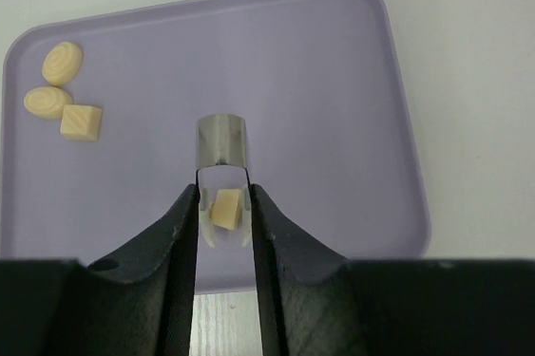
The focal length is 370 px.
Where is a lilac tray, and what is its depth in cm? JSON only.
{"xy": [295, 59], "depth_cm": 28.6}
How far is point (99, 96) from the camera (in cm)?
30.1
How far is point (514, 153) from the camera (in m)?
0.253
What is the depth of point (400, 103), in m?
0.265
